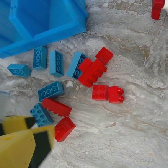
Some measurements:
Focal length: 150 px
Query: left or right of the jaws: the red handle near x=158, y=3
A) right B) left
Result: A
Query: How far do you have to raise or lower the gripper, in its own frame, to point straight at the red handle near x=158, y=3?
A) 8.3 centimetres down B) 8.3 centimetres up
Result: B
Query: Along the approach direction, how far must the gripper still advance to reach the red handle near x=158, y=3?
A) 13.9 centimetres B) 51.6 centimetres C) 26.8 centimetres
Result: C
